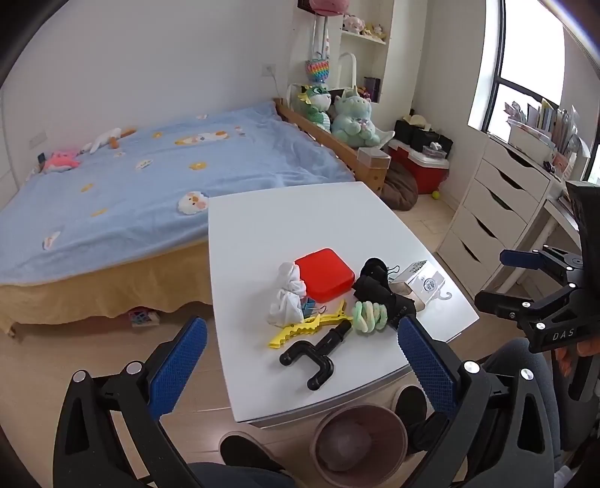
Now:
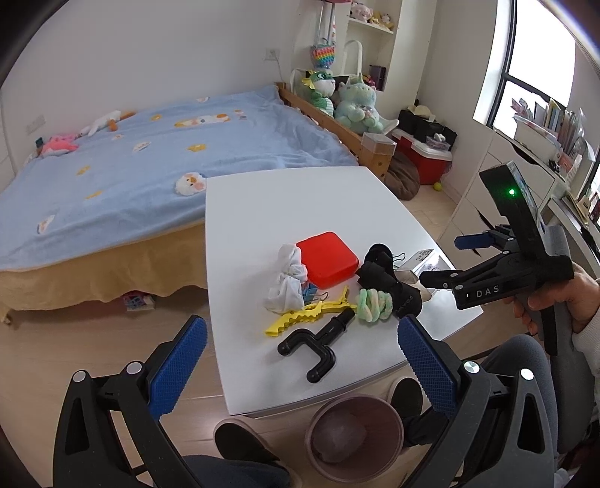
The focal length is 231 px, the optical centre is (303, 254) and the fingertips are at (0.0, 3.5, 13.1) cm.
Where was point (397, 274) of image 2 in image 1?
[391, 286]
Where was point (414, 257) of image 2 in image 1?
[408, 269]
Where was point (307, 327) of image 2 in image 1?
[307, 339]
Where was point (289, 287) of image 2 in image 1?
[289, 302]
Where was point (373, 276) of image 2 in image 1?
[369, 289]
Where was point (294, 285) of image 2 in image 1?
[294, 300]
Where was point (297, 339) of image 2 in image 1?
[297, 350]
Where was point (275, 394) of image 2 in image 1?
[278, 402]
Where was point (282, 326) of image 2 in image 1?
[284, 339]
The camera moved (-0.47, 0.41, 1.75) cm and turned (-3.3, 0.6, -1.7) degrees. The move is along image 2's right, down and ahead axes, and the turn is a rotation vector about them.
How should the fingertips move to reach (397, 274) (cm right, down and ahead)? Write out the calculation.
Same point in image 1: (391, 286)
Lens distortion: small
Corrected for the turn = (391, 286) rotated by (3.3, -0.6, 1.7) degrees = (387, 275)
Parallax in x = 387 - 397 = -10 px
Pixels from centre = 387 - 303 = 84 px
Depth = (focal length · move right - pixels from centre · move ahead) / parallax = (231 · (-0.47) - 84 · 1.75) / (-10) = (-108.57 - 147) / (-10) = -255.57 / (-10) = 25.6 cm
Right of the camera ≈ 11.1 cm
Down from the camera ≈ 2.3 cm
From the fingertips = (right, down, depth) - fingertips = (11.1, 2.3, 25.6) - (0.0, 3.5, 13.1) = (11.1, -1.2, 12.5) cm
Between the fingers? no
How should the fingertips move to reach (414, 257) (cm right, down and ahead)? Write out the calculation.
Same point in image 1: (408, 269)
Lens distortion: small
Corrected for the turn = (408, 269) rotated by (3.3, -0.6, 1.7) degrees = (405, 259)
Parallax in x = 405 - 414 = -9 px, too small to triangulate
Depth ≈ 27.6 cm
Right of the camera ≈ 14.4 cm
Down from the camera ≈ 0.3 cm
From the fingertips = (right, down, depth) - fingertips = (14.4, 0.3, 27.6) - (0.0, 3.5, 13.1) = (14.4, -3.2, 14.5) cm
Between the fingers? no
